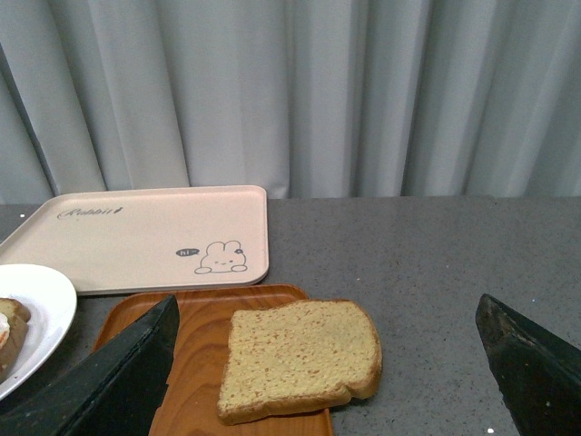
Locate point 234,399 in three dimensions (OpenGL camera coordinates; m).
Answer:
(-0.047, -0.147, -0.299)

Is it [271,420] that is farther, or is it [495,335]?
[271,420]

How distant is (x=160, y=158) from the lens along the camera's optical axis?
0.615 metres

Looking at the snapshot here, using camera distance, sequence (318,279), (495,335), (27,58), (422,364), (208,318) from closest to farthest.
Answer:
1. (495,335)
2. (422,364)
3. (208,318)
4. (318,279)
5. (27,58)

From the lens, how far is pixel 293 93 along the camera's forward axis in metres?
0.588

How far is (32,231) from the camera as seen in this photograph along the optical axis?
0.564 m

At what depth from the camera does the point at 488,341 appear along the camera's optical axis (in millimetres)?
94

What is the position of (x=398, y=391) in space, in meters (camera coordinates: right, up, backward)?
(0.098, -0.154, -0.328)

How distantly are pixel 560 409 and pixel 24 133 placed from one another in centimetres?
74.0

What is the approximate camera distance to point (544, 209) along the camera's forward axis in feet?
2.016

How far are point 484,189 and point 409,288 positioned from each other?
35.6cm

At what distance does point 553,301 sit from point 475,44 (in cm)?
38.3

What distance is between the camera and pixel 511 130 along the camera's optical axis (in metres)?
0.614

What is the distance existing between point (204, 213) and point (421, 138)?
40.6 cm

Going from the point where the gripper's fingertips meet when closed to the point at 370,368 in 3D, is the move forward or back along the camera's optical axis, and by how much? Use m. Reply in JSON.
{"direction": "forward", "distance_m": 0.202}

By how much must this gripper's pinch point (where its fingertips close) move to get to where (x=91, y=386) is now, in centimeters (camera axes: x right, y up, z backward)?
(-4.5, -0.8, 3.5)

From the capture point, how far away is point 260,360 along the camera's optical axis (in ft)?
1.075

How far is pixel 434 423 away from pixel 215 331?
22.4cm

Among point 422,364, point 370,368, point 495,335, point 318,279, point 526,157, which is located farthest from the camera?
point 526,157

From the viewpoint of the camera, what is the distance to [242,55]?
0.533 meters

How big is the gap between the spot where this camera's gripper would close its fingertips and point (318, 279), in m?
0.367

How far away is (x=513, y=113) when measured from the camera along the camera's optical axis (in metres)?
0.601

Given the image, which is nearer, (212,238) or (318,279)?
(318,279)

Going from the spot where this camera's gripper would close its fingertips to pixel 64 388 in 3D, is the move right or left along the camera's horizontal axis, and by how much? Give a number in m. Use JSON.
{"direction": "left", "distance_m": 0.049}

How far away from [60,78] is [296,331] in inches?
20.24

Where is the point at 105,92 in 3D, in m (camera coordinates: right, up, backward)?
(-0.290, 0.204, -0.562)

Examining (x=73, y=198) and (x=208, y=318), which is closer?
(x=208, y=318)
